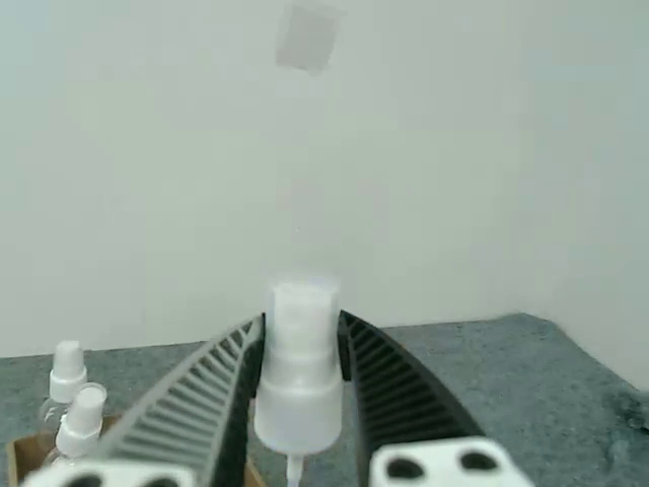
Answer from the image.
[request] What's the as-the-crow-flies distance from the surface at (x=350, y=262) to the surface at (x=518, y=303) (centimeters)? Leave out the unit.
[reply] 35.4
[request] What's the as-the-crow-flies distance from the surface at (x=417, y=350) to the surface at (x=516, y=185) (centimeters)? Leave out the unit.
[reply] 27.1
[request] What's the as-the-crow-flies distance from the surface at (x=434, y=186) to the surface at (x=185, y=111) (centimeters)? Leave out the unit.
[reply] 32.6
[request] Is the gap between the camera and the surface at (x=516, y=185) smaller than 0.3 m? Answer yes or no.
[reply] no
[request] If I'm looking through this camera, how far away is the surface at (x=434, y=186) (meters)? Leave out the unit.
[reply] 0.607
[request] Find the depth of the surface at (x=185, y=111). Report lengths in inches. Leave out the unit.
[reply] 18.3
